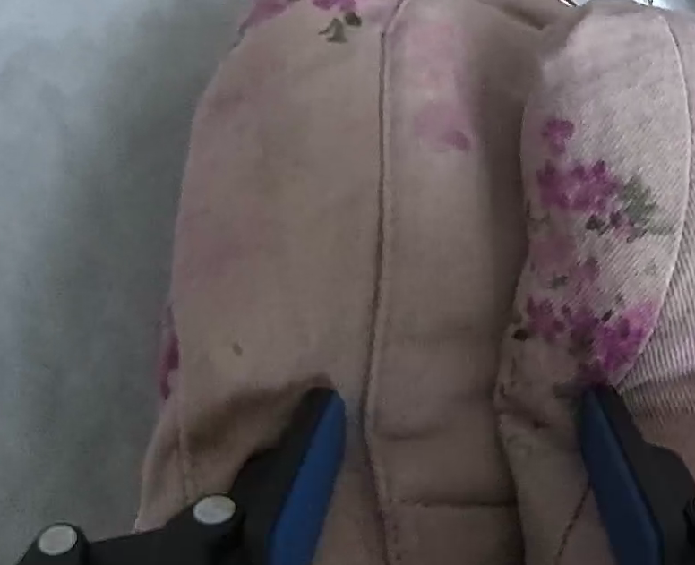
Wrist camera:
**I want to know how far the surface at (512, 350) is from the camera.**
Around 11.7 cm

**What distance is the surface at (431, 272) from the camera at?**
Around 12.1 cm

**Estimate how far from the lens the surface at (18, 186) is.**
Around 17.6 cm

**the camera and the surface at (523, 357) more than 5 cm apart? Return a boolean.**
True

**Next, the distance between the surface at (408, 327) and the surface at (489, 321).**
Around 1.9 cm

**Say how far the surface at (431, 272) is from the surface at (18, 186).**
Around 15.5 cm

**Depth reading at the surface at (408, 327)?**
Around 11.8 cm

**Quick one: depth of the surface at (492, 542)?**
Around 10.8 cm

